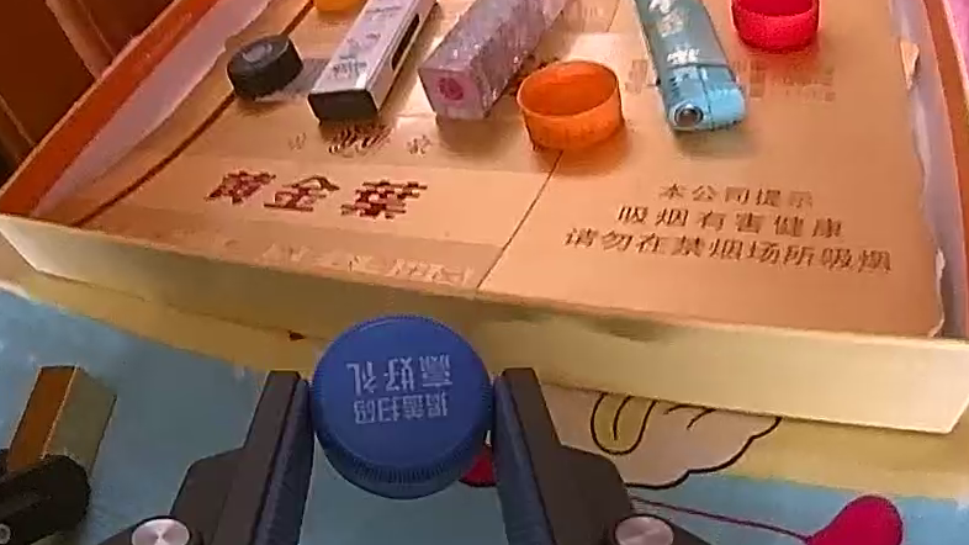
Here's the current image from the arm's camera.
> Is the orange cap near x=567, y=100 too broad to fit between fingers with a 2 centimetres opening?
Yes
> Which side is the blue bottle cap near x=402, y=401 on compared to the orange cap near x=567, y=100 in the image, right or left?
Left
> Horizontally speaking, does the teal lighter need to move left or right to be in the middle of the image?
Left
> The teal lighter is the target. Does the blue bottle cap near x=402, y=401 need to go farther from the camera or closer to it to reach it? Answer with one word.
Farther
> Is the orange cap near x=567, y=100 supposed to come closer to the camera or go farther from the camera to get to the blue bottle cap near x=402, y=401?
Closer
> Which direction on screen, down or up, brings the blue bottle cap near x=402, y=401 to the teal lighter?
Up
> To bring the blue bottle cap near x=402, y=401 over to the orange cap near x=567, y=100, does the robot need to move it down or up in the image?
Up
